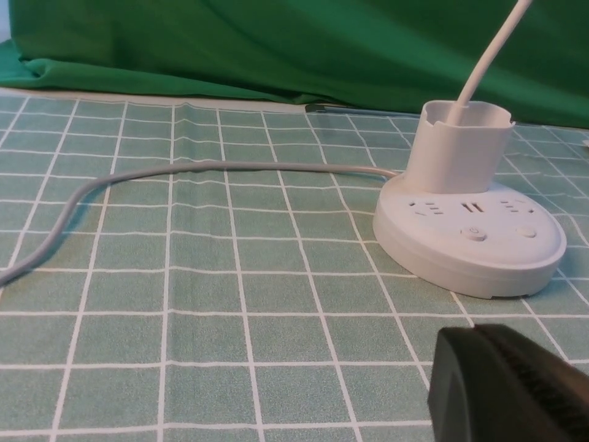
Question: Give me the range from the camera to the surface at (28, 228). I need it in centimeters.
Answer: 35.4cm.

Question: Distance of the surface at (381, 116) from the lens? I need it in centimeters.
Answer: 58.1cm.

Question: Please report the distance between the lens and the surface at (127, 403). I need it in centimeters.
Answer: 25.6cm.

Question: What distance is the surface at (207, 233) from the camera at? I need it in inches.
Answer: 14.7in.

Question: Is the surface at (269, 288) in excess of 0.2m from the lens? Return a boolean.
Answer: True

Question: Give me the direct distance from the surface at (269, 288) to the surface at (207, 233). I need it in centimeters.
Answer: 6.6cm.

